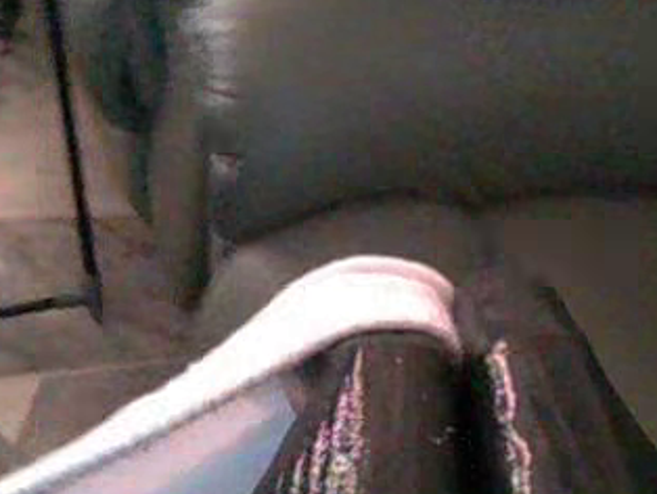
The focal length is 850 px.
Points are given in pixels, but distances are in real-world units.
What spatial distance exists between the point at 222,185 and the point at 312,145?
0.233 feet

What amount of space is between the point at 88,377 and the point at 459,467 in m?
0.954

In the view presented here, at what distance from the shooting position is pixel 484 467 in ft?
0.222

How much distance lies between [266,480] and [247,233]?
22.36 inches

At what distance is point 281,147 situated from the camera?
602mm

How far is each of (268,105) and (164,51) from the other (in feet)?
0.849

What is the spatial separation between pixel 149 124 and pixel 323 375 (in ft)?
2.805

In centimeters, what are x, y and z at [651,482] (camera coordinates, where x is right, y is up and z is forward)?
(2.5, -1.8, 6.4)

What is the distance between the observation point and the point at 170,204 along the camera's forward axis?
2.808 feet

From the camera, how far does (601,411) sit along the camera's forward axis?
6.8 centimetres

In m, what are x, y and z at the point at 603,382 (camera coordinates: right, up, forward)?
(0.024, -0.012, 0.074)

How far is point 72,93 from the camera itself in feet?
3.079

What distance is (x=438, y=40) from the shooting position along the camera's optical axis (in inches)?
25.11

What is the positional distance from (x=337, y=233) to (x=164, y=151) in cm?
29.8

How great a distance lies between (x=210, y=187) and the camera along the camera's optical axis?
24.56 inches

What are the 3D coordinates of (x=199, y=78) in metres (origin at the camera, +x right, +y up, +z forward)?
(-0.095, 0.125, 0.626)

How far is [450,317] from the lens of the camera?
0.278ft

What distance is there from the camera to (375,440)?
0.064 metres
